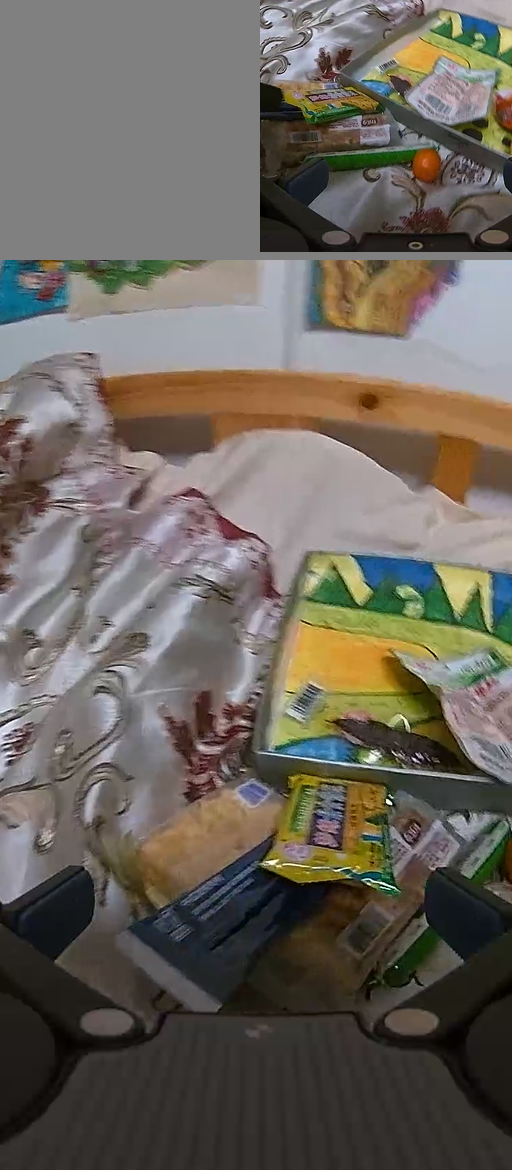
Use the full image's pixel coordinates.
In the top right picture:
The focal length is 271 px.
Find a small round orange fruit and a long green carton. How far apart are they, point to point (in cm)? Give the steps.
Small round orange fruit: at (426, 165), depth ≈ 25.4 cm
Long green carton: at (373, 158), depth ≈ 26.2 cm
Offset across the image ≈ 5.3 cm
Depth offset = 26.2 − 25.4 = 0.8 cm
Total distance = √(offset across the image² + depth offset²) = √(5.3² + 0.8²) = 5.4 cm
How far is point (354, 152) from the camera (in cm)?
26.0
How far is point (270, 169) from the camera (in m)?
0.23
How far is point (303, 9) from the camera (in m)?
0.47
